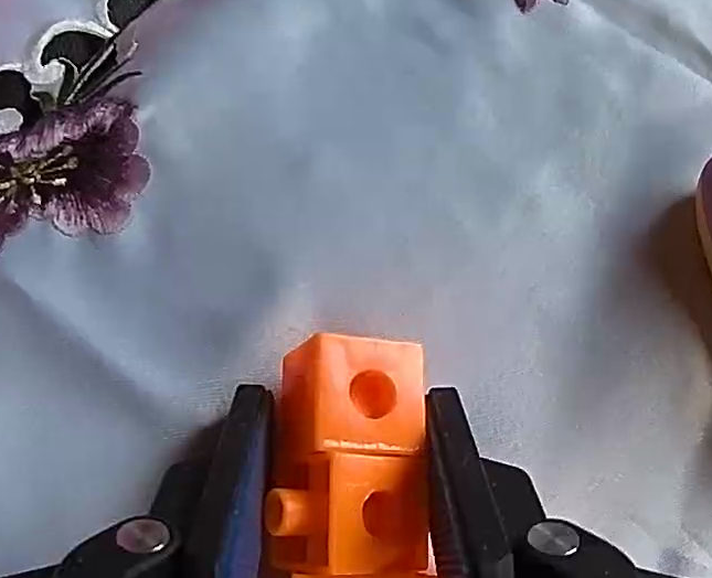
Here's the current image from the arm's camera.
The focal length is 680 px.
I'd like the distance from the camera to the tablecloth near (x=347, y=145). approx. 15.2 cm
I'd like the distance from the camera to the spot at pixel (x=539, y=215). approx. 14.8 cm
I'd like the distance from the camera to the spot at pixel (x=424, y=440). approx. 11.5 cm
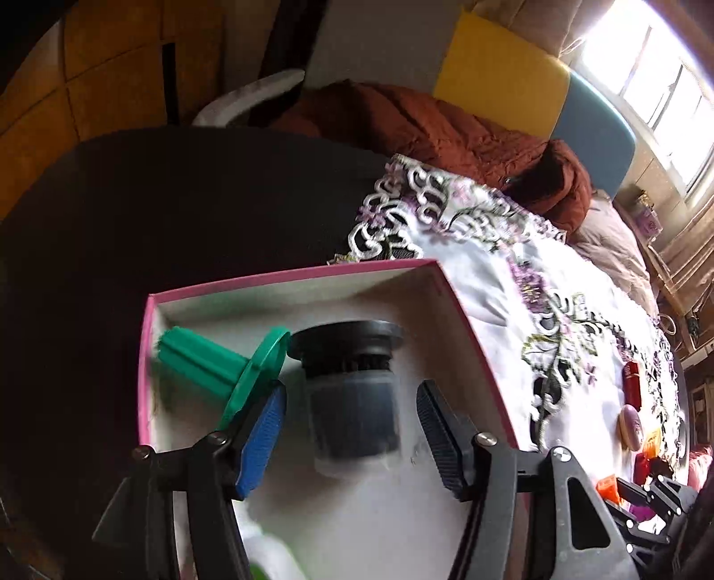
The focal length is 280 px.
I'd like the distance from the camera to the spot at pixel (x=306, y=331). approx. 10.6 cm
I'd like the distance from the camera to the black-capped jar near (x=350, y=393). approx. 10.3 cm
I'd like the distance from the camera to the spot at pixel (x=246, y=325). approx. 16.1 cm
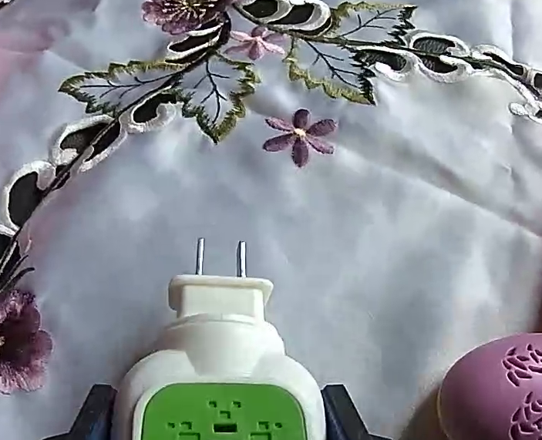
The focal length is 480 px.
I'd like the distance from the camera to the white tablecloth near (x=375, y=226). approx. 16.3 cm
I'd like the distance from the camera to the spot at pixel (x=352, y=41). approx. 21.6 cm
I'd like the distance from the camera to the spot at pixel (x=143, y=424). approx. 8.7 cm
